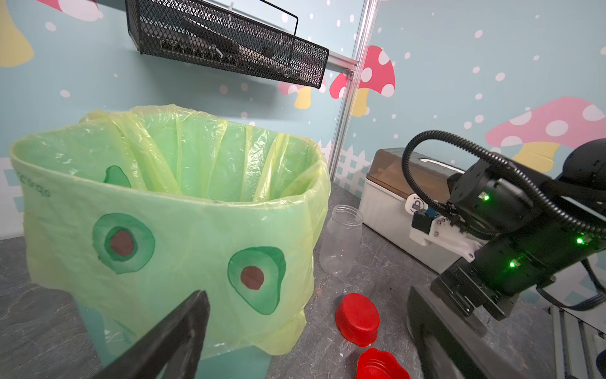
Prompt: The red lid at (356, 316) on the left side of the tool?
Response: No.

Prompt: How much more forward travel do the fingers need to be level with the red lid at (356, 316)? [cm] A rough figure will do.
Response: 15 centimeters.

